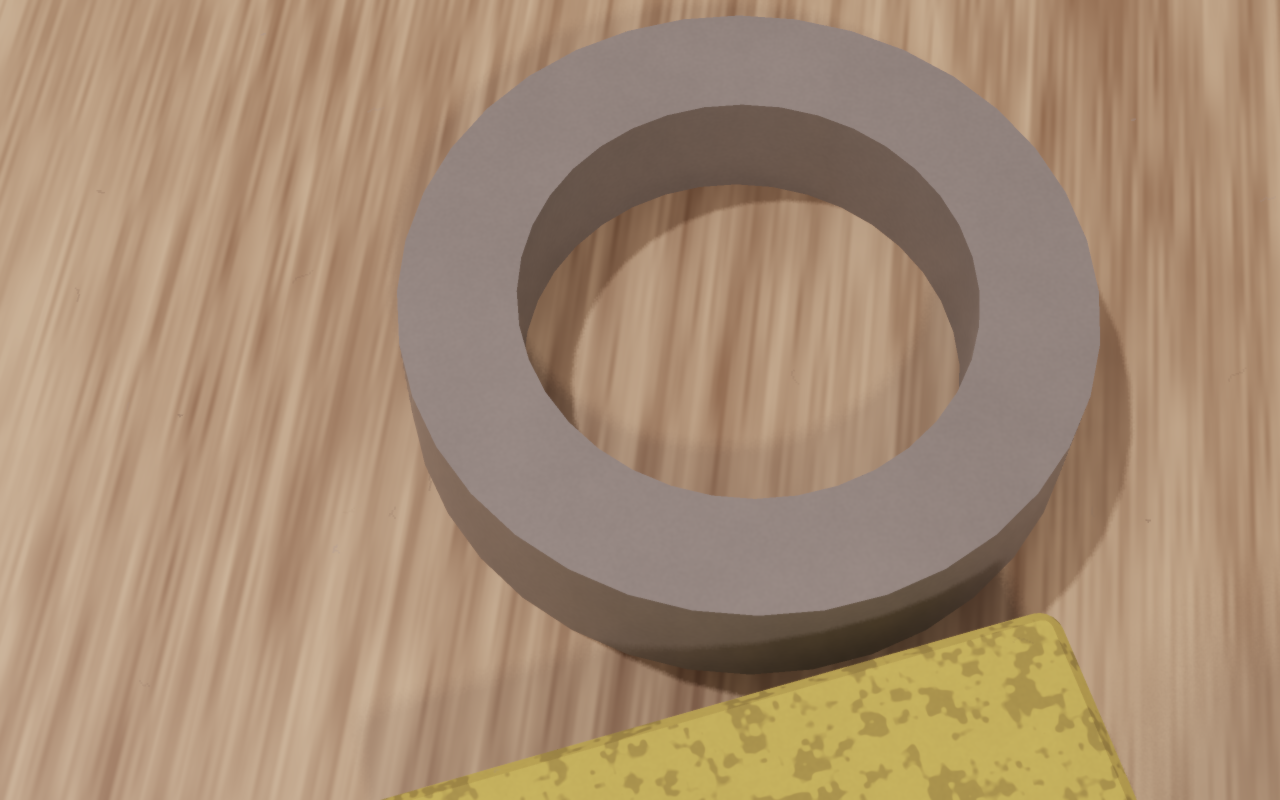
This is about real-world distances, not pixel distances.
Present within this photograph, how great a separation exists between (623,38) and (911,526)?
0.105 metres

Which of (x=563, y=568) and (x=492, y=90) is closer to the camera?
(x=563, y=568)

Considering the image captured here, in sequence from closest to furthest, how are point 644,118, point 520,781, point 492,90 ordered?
point 520,781
point 644,118
point 492,90

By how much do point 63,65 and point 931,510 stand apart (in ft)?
0.617

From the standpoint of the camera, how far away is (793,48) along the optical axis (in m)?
0.368

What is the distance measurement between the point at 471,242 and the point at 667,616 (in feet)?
0.239

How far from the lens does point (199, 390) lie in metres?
0.361

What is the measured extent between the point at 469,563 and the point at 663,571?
0.137ft

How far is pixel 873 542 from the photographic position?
1.054 ft

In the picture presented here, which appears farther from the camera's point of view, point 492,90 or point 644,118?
point 492,90

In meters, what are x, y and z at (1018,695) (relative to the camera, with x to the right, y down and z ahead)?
(0.055, 0.043, 0.303)

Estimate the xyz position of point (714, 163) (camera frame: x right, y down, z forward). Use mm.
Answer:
(13, -43, 376)

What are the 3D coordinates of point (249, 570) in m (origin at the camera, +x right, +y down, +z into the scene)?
(-0.064, 0.028, 0.345)

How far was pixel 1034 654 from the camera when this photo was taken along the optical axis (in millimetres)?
306

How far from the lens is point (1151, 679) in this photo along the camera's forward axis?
336 millimetres

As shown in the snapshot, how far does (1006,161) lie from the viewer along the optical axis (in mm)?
356

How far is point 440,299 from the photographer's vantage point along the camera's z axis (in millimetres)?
342

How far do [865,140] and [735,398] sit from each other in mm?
50

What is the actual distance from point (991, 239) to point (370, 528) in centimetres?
11.4

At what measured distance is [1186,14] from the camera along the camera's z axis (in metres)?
0.402

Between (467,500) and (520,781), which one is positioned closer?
(520,781)

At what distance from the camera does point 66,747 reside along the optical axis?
0.330 metres

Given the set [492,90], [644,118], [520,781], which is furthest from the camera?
[492,90]
